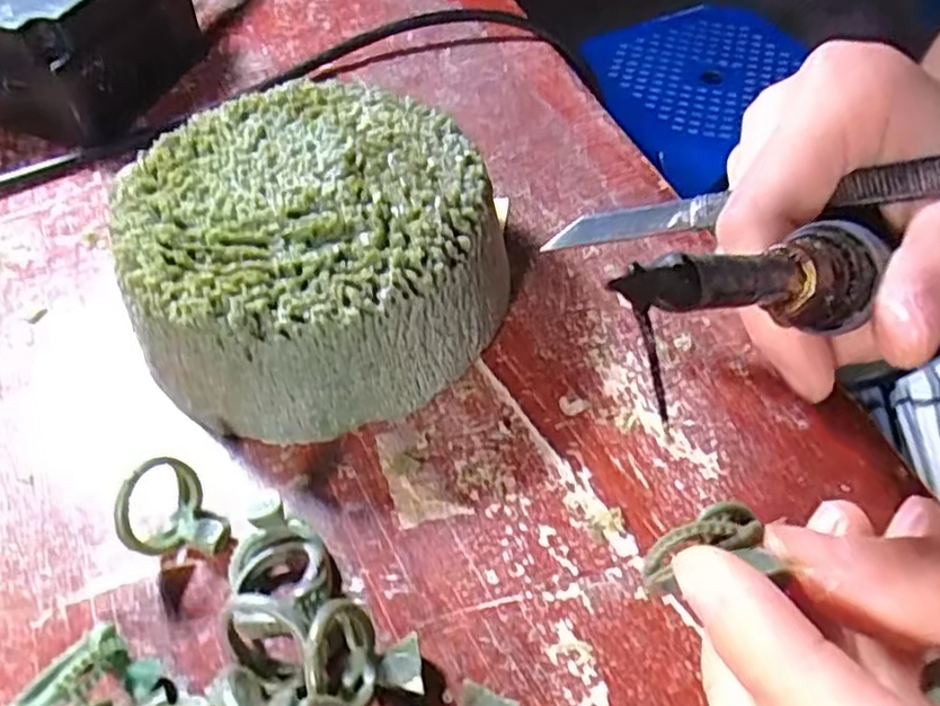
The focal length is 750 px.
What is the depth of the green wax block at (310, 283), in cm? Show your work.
Opposite edges: (114, 261), (510, 263)
Actual size ~ 11.4 cm
Size in the image = sqrt((510 - 114)**2 + (263 - 261)**2) = 396 px
Depth = focal length * actual size / size in the image = 750 * 11.4 / 396 = 21.6 cm
